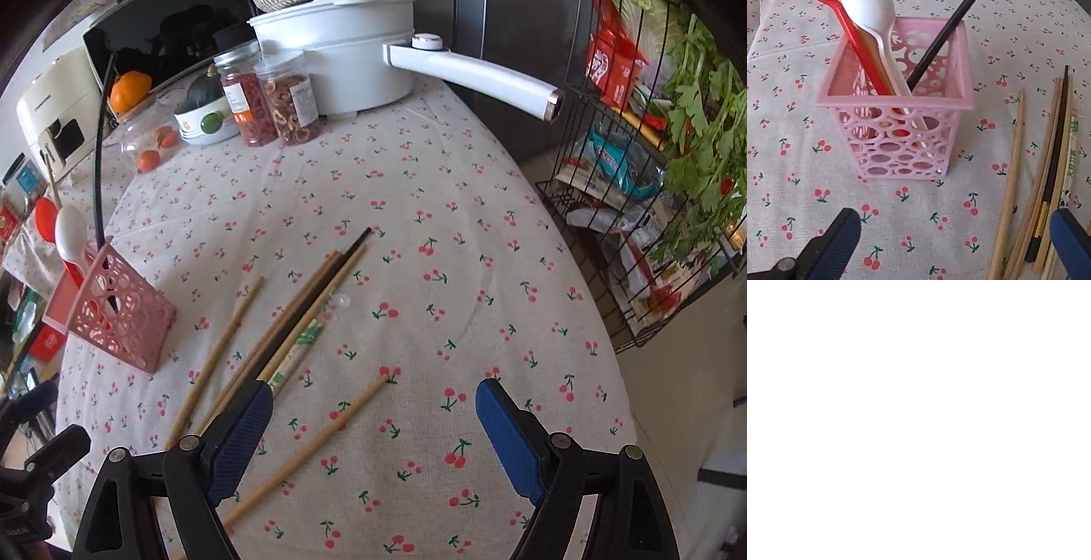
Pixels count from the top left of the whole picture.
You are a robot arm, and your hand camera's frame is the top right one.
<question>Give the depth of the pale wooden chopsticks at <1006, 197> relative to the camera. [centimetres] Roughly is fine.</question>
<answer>19 centimetres</answer>
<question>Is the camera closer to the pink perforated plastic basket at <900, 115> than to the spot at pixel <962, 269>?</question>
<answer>yes</answer>
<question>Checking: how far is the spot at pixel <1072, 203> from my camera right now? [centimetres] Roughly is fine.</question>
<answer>19 centimetres</answer>
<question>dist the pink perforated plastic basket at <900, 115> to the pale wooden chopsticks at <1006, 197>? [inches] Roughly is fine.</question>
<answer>5 inches</answer>
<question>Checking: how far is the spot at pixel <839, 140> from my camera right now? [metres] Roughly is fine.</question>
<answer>0.22 metres</answer>
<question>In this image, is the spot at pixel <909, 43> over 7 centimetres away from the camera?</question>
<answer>yes</answer>
